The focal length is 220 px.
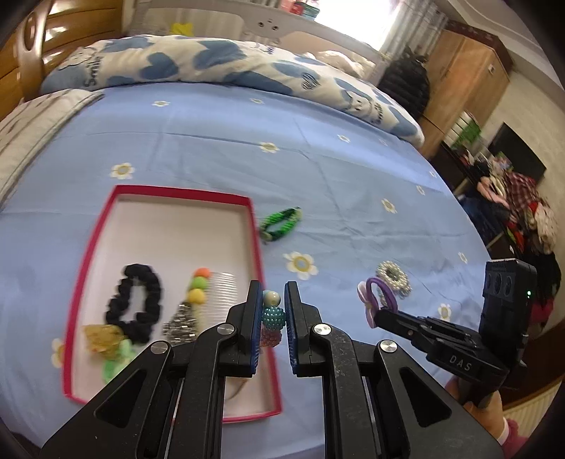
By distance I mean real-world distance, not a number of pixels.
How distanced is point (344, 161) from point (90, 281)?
0.61m

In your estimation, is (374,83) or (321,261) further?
(374,83)

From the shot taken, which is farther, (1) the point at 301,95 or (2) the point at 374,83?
(2) the point at 374,83

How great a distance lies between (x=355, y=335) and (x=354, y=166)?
0.46 meters

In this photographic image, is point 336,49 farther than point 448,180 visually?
No

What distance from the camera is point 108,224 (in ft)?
0.78

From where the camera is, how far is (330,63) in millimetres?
1254

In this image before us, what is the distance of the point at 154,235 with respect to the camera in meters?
0.26

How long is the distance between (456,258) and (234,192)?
625 mm

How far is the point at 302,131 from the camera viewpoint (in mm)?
592

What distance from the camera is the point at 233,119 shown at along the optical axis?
0.52 meters

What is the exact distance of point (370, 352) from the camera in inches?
2.64

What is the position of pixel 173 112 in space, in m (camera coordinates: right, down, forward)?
(-0.258, -0.316, 0.464)

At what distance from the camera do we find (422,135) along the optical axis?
105.6 centimetres

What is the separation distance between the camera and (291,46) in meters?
1.24

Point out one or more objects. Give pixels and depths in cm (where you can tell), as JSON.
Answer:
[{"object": "hair comb", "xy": [221, 288], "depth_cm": 24.4}, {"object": "green braided bracelet", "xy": [281, 224]}, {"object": "black scrunchie", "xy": [136, 304], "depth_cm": 19.6}, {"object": "red-rimmed tray", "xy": [90, 247], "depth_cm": 19.0}, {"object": "blue sheet", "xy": [318, 159], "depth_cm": 51.3}]

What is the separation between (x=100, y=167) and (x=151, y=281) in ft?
0.87

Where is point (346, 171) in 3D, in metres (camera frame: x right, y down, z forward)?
(0.190, -0.157, 0.523)
